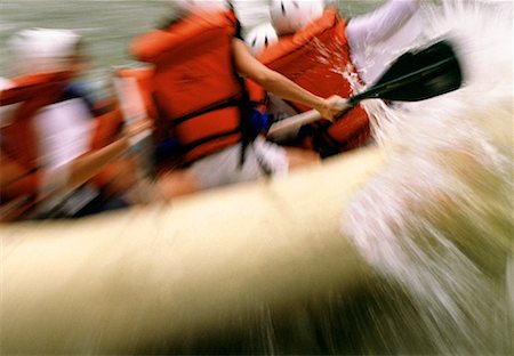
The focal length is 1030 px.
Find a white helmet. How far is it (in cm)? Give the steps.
Position in the image: (42, 49)
Endpoints: (11, 54), (78, 42)
Span in pixels = sqrt((78 - 11)^2 + (54 - 42)^2) = 68 px
True span: about 27.0 cm
Distance = focal length * true span / span in pixels = 1030 * 27.0 / 68 = 409.0 cm
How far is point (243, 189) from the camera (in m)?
3.839
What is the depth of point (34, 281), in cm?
357.3
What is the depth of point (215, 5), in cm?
414.0
